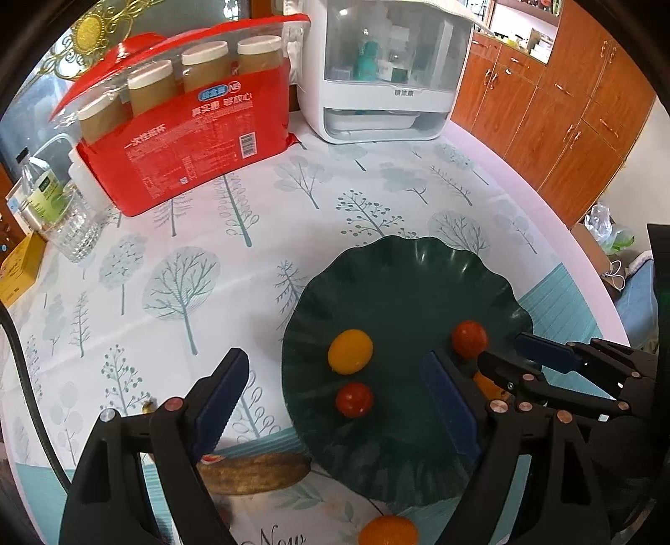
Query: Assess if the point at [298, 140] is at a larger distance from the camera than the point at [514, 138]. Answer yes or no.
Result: No
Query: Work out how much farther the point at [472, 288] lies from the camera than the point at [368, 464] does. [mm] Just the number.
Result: 78
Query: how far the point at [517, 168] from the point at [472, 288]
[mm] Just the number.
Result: 1773
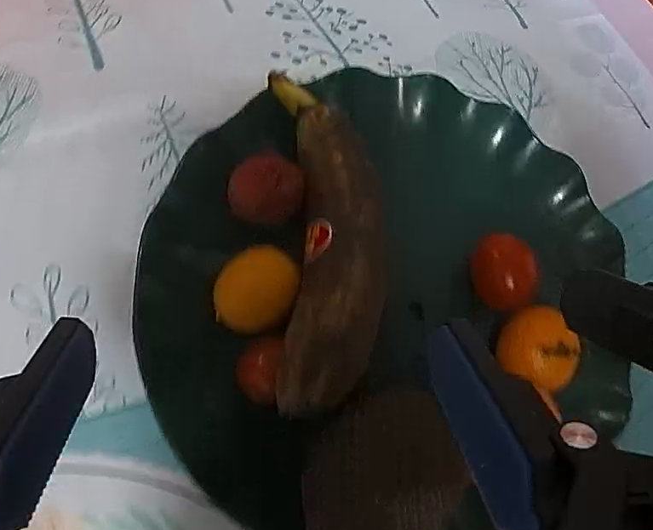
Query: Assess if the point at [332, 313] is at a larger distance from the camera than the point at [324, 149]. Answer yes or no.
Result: No
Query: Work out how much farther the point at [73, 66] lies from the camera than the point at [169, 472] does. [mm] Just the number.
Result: 59
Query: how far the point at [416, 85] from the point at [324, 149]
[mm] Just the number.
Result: 77
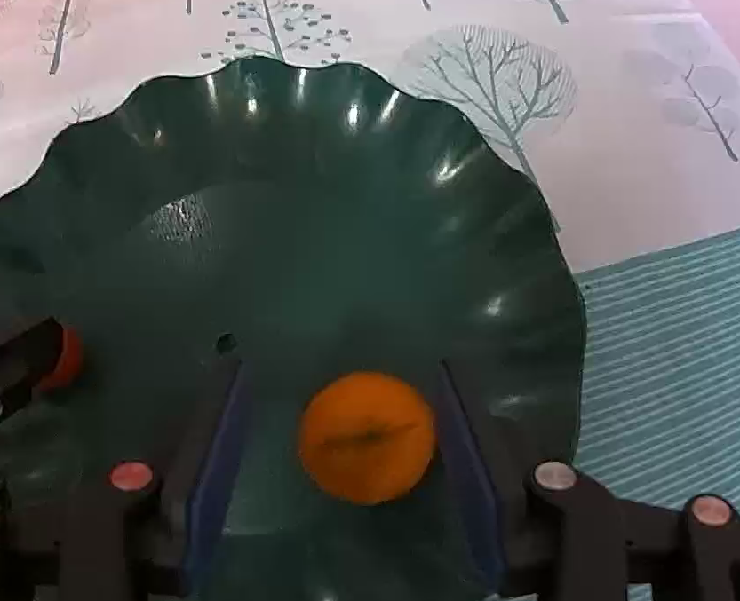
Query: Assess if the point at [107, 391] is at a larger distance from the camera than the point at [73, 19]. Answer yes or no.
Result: No
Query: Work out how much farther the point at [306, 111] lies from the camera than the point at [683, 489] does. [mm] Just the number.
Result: 43
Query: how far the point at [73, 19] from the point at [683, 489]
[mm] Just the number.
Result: 415
